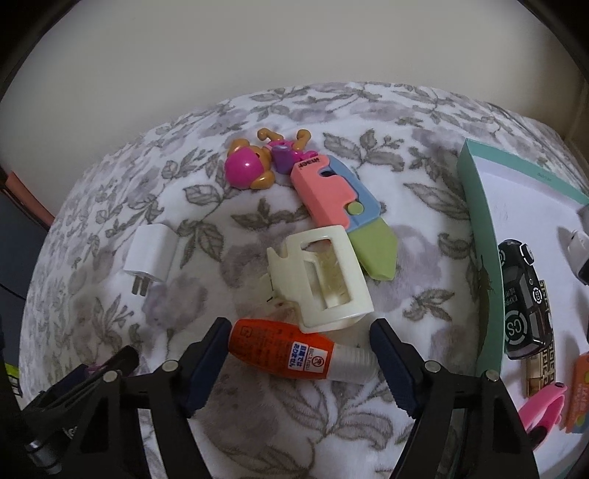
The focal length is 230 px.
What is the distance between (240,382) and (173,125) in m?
0.428

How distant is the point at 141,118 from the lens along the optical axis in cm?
34.3

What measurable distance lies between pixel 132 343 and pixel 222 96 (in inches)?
15.91

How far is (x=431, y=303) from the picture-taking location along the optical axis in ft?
0.389

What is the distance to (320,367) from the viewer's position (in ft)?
0.326

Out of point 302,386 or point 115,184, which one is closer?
point 302,386

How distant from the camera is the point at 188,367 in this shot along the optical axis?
2.76 inches

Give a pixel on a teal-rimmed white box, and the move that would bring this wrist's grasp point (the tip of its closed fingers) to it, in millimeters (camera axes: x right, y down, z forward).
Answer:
(486,258), offset (116, -37, -23)

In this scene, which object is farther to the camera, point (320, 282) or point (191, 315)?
point (191, 315)

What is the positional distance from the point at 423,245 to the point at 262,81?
0.357 meters

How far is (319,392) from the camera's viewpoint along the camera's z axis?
4.34 inches

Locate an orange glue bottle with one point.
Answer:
[291,350]

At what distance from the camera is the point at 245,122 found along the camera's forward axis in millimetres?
249

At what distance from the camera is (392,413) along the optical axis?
96 mm

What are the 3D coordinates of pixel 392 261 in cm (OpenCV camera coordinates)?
(5.6, 0.1, 12.7)

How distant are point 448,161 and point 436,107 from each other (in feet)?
0.408

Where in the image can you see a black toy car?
[523, 302]

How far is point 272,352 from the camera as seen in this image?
0.101 metres

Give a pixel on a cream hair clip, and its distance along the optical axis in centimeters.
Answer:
(324, 276), 11.0 centimeters

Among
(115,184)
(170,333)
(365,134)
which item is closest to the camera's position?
(170,333)

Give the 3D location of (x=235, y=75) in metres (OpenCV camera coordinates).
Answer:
(-0.108, -0.314, 0.282)
